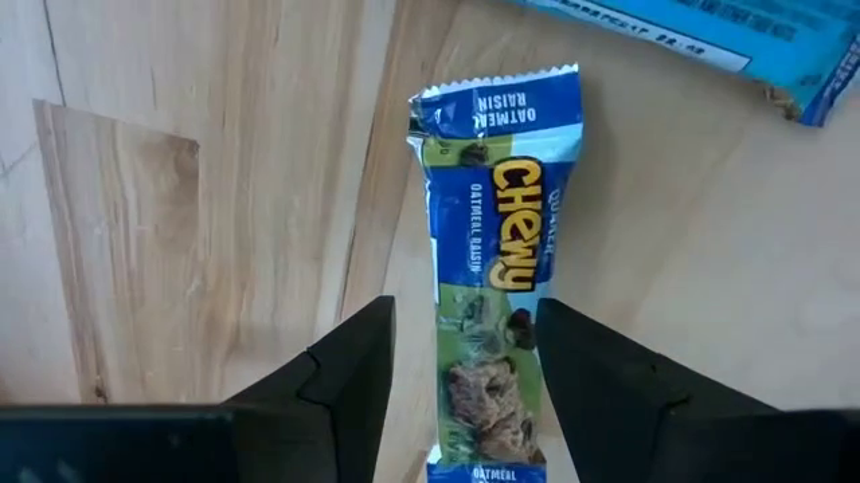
The in-plane displacement between the gripper axis and the blue Chewy bar @ (491, 274) amounts to 0.004 metres to the right and 0.012 metres up.
The blue Chewy bar @ (491, 274) has a depth from the camera of 0.109 metres.
